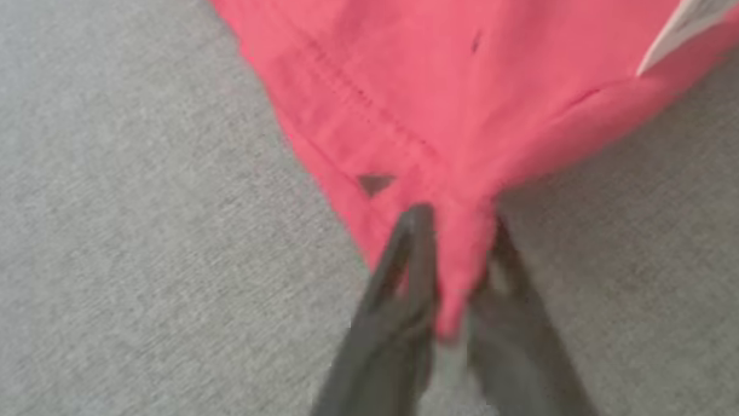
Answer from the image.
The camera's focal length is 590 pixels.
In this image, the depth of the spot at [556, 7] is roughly 14.2 centimeters.
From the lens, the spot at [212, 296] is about 15.7 centimeters away.
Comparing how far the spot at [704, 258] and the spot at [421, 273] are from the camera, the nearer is the spot at [421, 273].
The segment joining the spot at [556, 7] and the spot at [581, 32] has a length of 1.1 centimeters.
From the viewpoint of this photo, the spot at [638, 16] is 13.3 centimeters away.
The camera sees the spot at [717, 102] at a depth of 13.1 centimeters.
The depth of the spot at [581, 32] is 13.5 centimeters.
